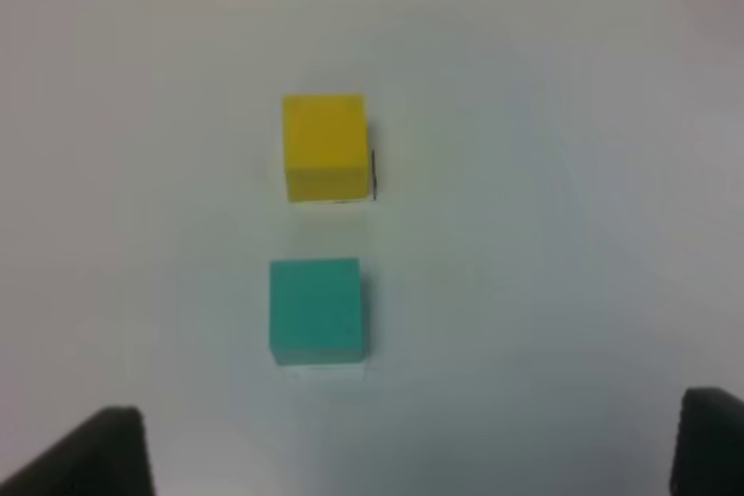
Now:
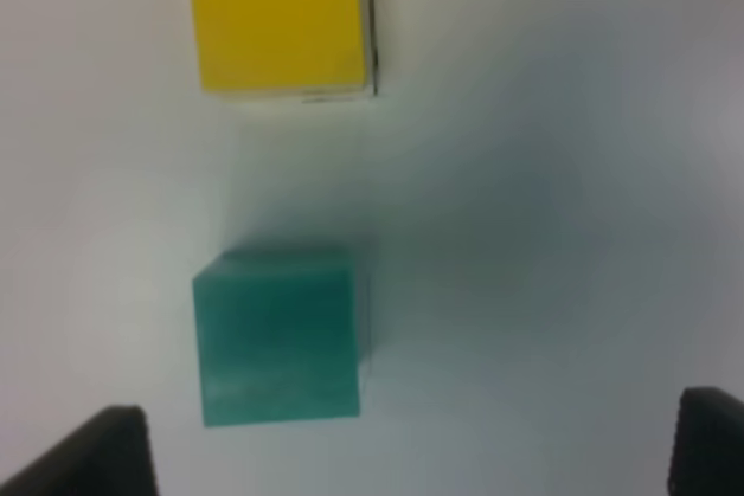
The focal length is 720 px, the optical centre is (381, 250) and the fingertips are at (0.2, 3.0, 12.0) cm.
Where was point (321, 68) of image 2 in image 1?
[345, 159]
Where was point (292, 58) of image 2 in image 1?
[330, 153]
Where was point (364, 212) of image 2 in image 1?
[368, 260]
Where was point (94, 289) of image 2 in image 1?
[201, 289]
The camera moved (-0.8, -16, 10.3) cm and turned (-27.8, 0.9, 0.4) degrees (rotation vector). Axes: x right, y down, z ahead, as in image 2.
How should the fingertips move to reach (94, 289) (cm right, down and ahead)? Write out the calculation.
Same point in image 1: (201, 289)
Lens distortion: small
Without the rotation = (201, 289) rotated by (27.8, -0.9, -0.4) degrees = (169, -80)
Parallax in y = -80 - 289 = -369 px
Pixels from centre = -80 - 250 = -330 px
Depth = (focal length * move down - pixels from centre * move ahead) / parallax = (720 * (-16) - (-330) * 10.3) / (-369) = (-11520 - (-3399)) / (-369) = -8121 / (-369) = 22.0 cm
Right of the camera = (x - centre x) * depth / focal length = (94 - 381) * 22.0 / 720 = -8.8 cm
Down from the camera = (y - centre y) * depth / focal length = (289 - 250) * 22.0 / 720 = 1.2 cm
From the fingertips = (right, down, depth) - fingertips = (-8.8, 1.2, 22.0) - (0.2, 3.0, 12.0) = (-9.0, -1.8, 10.0) cm
Would closing now pinch that exact spot? no
